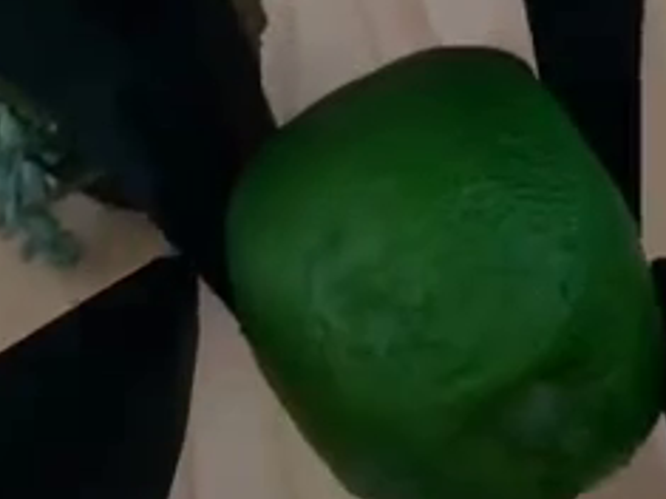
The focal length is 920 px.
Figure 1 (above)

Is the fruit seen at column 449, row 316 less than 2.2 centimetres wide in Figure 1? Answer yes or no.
no

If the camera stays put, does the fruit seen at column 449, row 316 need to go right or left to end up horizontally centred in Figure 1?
left

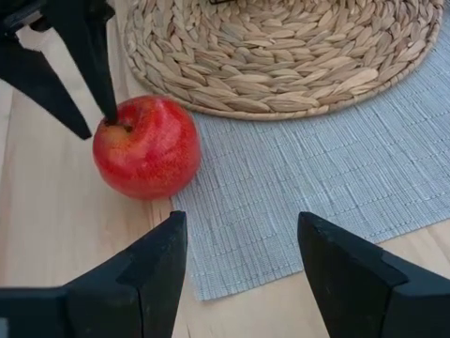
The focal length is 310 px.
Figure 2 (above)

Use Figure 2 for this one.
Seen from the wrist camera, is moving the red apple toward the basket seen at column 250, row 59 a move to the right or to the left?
right

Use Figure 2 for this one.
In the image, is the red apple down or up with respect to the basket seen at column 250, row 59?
down

